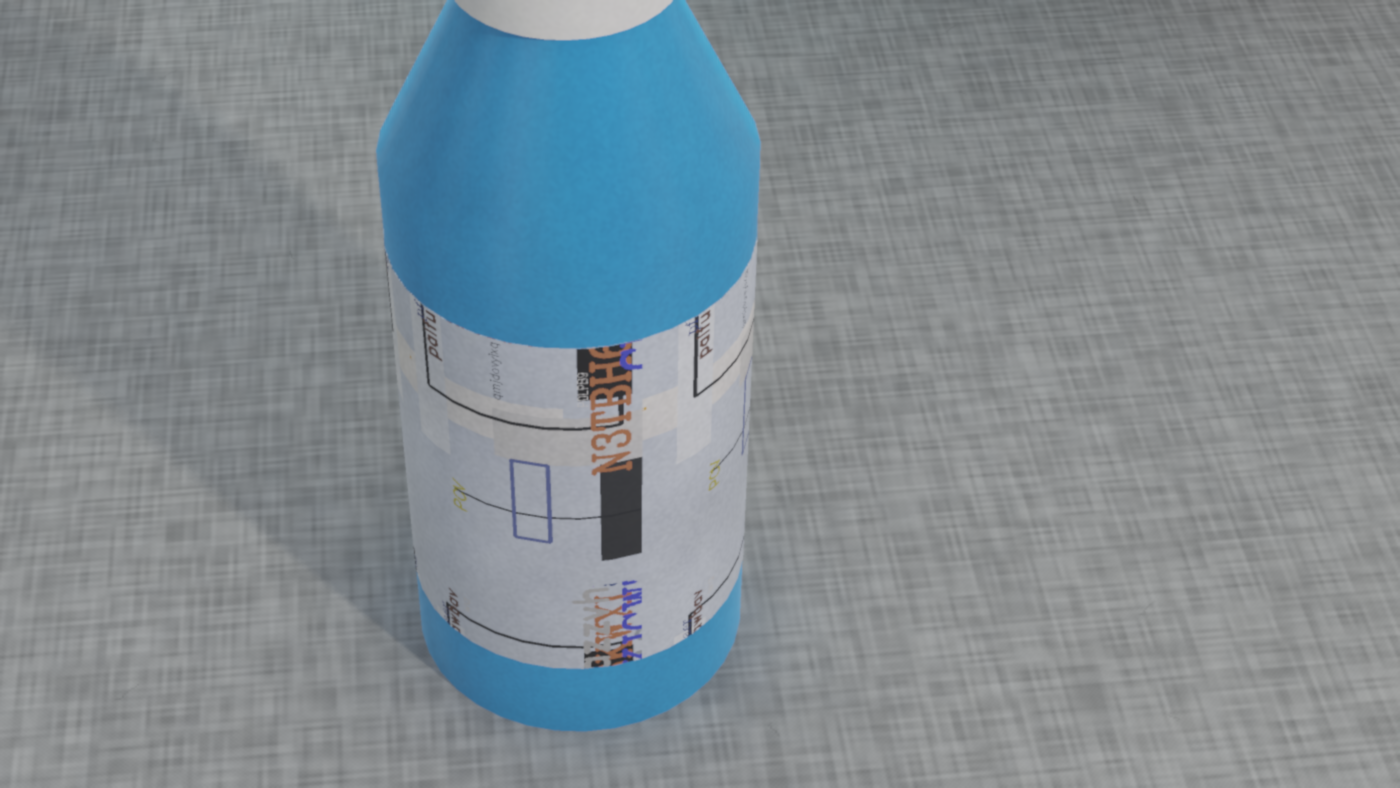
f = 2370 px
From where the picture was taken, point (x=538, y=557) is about 0.334 metres away.
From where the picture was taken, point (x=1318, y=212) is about 0.455 metres away.
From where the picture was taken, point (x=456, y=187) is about 0.297 metres away.
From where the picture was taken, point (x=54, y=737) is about 0.358 metres away.
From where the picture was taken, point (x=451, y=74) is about 0.296 metres away.
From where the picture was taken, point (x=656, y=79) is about 0.294 metres away.
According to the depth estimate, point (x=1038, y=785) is 0.355 metres from the camera.
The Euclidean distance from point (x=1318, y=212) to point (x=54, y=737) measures 0.253 metres.
